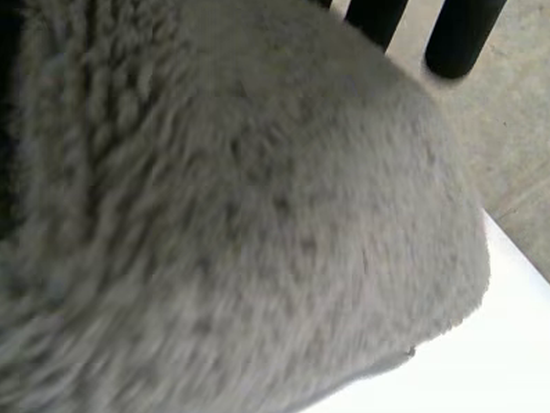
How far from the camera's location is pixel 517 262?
0.591 m

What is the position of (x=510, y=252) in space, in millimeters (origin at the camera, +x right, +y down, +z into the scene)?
(247, 48, 598)

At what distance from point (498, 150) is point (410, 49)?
0.604 ft

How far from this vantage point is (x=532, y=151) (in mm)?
674

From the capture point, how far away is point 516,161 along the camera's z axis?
68.3 cm

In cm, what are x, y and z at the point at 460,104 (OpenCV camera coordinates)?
(24.1, -13.3, 72.0)

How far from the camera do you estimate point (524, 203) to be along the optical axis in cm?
67.7

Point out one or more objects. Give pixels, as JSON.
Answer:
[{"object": "towel", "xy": [212, 248]}]

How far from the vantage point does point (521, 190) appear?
68.0 centimetres

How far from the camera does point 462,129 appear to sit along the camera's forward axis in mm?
719

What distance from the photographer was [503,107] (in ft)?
2.273

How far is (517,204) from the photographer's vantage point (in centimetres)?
68.2
